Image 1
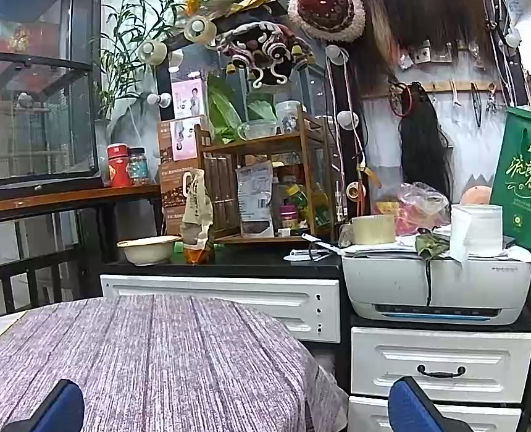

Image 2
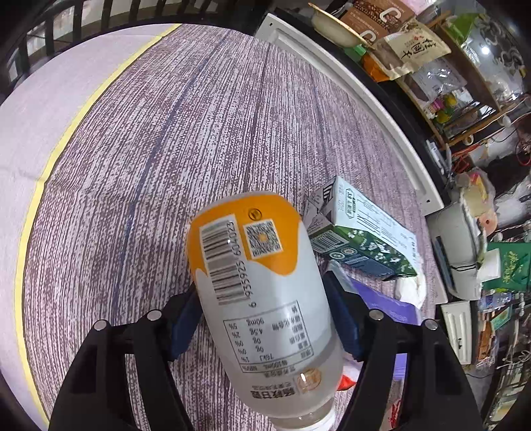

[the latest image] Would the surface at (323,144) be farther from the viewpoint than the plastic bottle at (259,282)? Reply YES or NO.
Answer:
YES.
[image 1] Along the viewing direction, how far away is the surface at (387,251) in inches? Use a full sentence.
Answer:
The camera's distance to the surface at (387,251) comes out to 29.1 in.
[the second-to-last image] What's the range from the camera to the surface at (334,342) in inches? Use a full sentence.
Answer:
Measured from the camera, the surface at (334,342) is 32.5 in away.
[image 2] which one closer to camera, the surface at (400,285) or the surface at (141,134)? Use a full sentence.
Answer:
Of the surface at (400,285) and the surface at (141,134), nearest the camera position is the surface at (141,134).
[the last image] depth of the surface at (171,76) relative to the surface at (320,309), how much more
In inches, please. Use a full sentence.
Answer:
How much farther the surface at (171,76) is than the surface at (320,309) from the camera: 2.9 in.
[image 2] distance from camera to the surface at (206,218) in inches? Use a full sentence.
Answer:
The z-distance from the camera to the surface at (206,218) is 3.2 in.
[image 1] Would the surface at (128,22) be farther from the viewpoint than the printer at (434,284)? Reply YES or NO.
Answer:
YES.
